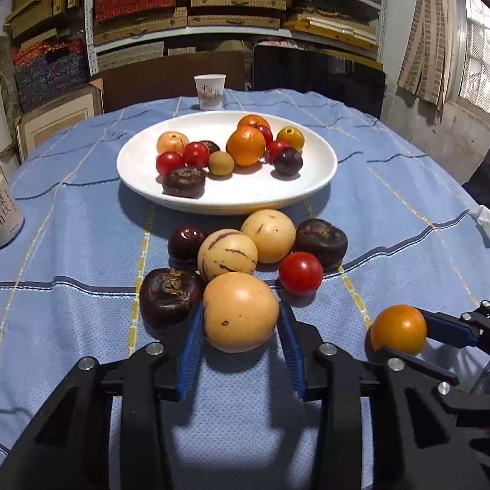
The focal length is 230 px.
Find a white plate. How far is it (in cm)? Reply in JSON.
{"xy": [242, 193], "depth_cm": 22.3}
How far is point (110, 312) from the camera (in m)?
0.143
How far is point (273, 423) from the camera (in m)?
0.101
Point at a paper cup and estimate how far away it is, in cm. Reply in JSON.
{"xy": [209, 85], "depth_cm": 41.3}
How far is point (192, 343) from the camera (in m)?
0.089
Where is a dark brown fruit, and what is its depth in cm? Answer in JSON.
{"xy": [318, 237], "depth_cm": 16.8}
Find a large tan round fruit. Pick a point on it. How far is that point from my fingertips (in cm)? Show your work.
Where the fingertips would meet: pixel (239, 309), depth ≈ 13.1 cm
Large tan round fruit: pixel (240, 305), depth ≈ 10.4 cm
Forward = object depth − fingertip depth = 10.4 − 13.1 = -2.7 cm
Right of the fingertips ≈ 0.0 cm
Down from the fingertips ≈ -0.9 cm
Total distance = √(forward² + right² + down²) = √((-2.7)² + 0.0² + (-0.9)²) = 2.8 cm
